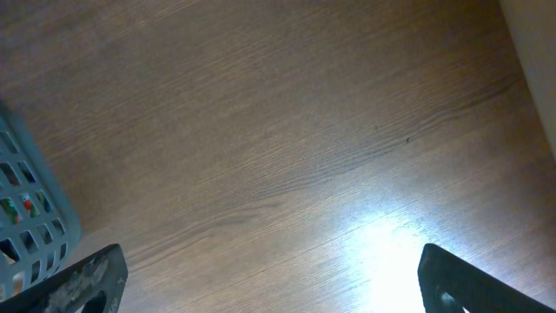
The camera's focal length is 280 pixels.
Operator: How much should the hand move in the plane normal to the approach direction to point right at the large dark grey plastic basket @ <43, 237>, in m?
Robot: left: 0.240 metres and down: 0.125 metres
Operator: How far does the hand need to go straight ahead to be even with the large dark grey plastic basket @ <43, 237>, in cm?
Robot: 15.3 centimetres
